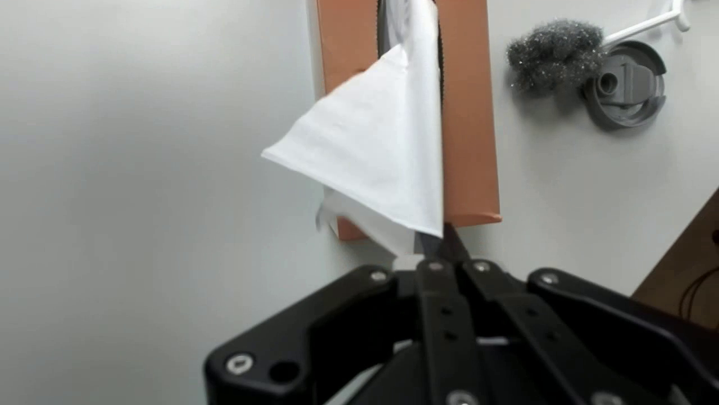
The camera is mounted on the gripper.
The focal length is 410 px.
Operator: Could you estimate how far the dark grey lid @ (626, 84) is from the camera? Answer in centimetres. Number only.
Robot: 41.4
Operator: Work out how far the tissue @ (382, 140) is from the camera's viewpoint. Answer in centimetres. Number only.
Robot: 17.7
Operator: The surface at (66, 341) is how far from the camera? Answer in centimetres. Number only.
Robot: 36.3
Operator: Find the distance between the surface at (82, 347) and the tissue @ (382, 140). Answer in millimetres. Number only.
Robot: 354
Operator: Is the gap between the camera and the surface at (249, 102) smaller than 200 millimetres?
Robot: No
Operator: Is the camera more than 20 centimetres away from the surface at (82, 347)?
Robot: Yes
